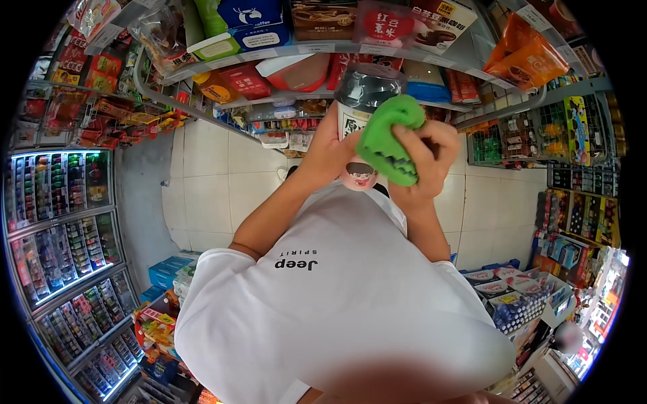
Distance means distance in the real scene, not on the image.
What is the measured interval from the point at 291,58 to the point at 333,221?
272 mm

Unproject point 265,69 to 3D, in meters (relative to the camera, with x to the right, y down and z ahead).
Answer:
(-0.079, -0.204, 0.256)

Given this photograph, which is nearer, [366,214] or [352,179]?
[352,179]

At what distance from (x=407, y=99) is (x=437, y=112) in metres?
0.510

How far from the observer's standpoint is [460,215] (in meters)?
1.476

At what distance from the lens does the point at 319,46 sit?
22.9cm

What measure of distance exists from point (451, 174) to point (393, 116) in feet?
5.664

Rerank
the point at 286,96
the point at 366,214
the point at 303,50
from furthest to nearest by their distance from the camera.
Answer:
1. the point at 286,96
2. the point at 366,214
3. the point at 303,50

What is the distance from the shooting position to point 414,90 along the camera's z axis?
1.279 feet

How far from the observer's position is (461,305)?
195mm

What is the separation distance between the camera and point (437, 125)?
0.170 m

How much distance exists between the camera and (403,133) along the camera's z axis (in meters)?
0.165

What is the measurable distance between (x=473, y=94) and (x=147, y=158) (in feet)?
7.904

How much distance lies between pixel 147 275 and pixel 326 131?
96.06 inches

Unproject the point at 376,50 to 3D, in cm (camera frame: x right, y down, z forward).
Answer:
(8.5, -22.3, 23.1)

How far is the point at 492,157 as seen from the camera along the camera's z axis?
1.033 meters

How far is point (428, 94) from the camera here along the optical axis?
1.296 feet

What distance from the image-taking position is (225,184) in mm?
1576

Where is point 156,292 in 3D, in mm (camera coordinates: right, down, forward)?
(-1179, 640, 1058)

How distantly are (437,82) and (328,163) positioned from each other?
16.05 inches

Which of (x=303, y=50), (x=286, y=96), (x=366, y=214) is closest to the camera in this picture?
(x=303, y=50)
